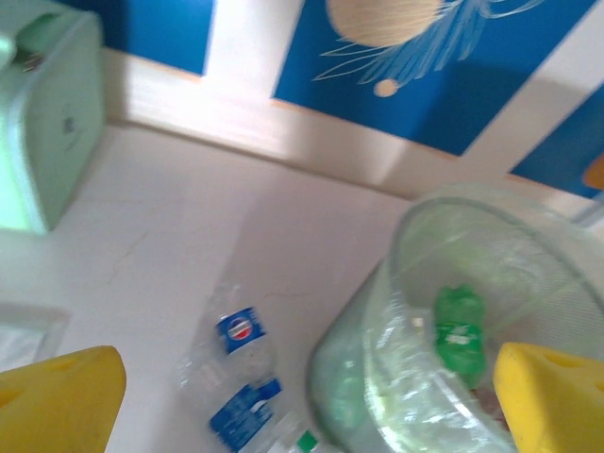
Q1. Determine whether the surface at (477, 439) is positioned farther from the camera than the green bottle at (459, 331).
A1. Nope.

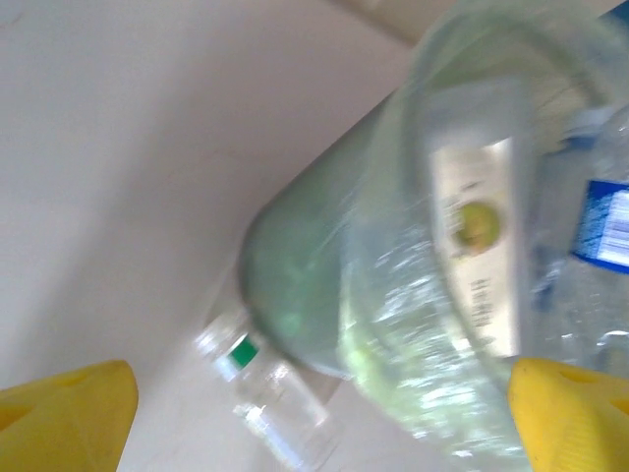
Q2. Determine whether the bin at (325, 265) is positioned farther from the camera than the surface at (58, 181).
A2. Nope.

